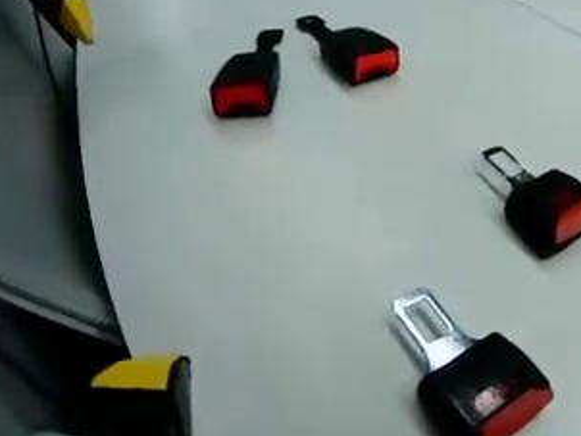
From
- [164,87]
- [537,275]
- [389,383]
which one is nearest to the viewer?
[389,383]

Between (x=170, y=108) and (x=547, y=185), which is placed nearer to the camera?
(x=547, y=185)

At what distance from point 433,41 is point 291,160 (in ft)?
0.752

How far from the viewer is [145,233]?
25.9 cm

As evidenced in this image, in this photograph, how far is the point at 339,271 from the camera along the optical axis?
225 millimetres

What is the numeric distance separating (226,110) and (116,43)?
0.879ft

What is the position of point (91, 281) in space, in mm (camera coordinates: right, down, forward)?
(-135, 43, 246)

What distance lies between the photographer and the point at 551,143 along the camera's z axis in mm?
270

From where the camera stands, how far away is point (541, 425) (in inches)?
5.97

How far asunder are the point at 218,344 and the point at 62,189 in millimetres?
202

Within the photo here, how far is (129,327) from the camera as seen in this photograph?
217mm

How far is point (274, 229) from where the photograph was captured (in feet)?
0.820

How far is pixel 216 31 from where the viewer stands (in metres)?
0.438

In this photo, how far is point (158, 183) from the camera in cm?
28.6

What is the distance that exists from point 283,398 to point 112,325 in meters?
0.116

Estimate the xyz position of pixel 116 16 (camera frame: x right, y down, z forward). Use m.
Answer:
(-0.287, -0.292, 0.531)

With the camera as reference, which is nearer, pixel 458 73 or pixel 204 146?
pixel 204 146

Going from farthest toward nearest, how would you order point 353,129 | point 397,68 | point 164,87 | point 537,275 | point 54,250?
point 164,87 > point 397,68 > point 353,129 > point 54,250 > point 537,275

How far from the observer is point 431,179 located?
260 mm

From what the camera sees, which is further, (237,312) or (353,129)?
(353,129)

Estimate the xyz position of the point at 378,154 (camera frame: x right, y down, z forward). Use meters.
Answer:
(0.061, -0.045, 0.281)

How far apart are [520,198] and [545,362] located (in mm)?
100

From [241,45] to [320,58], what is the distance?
9.6 centimetres
